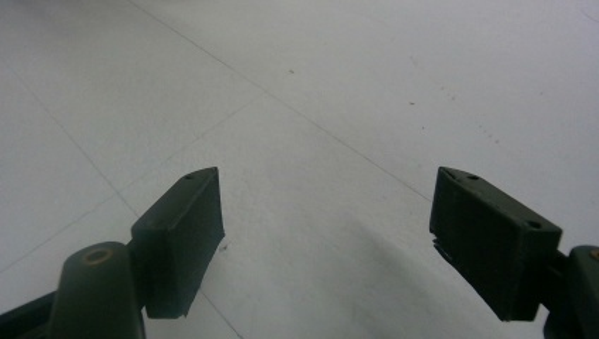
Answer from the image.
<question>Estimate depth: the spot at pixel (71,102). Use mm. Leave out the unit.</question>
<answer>170</answer>
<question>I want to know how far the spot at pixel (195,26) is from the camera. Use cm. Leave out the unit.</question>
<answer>21.3</answer>
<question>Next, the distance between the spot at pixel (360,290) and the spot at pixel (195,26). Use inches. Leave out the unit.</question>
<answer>7.9</answer>
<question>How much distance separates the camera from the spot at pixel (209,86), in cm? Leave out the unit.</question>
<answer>17.9</answer>
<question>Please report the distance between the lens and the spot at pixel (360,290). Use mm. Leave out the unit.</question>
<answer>118</answer>
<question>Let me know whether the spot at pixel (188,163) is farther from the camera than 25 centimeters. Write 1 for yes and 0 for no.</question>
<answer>0</answer>
